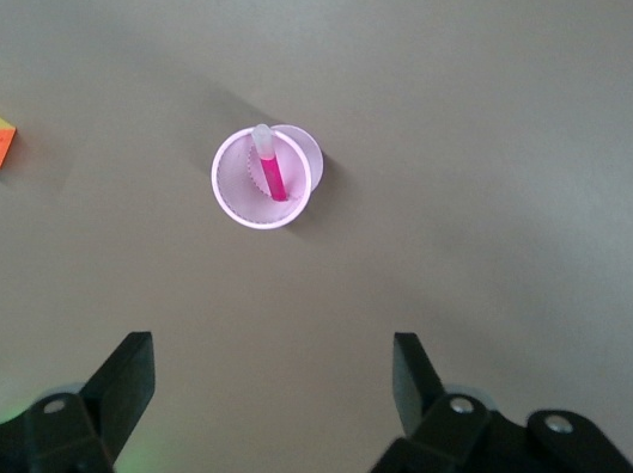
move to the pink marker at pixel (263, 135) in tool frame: 0.022 meters to the left, then 0.089 meters up, then 0.229 meters forward
